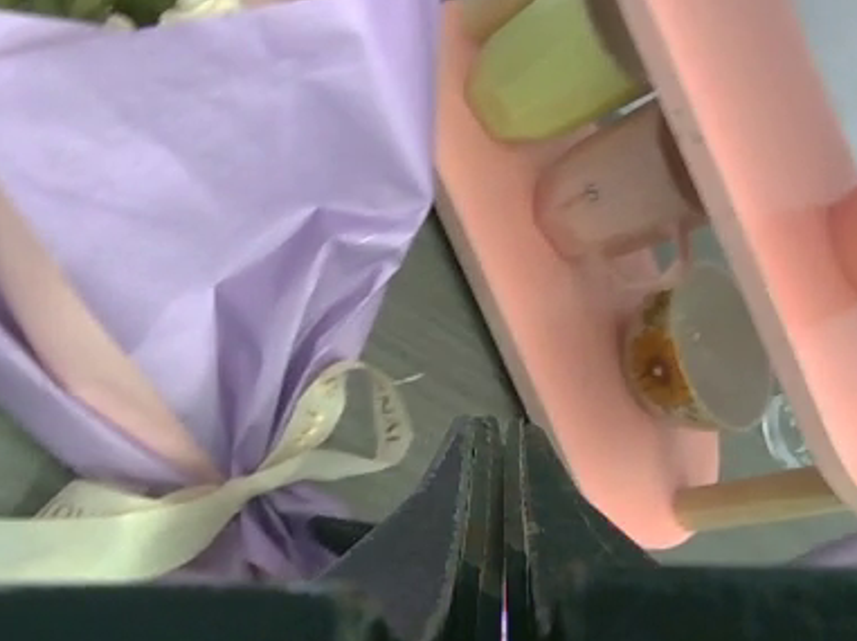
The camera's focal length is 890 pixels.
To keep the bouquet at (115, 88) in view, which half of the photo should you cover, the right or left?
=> right
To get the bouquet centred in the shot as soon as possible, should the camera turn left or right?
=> left
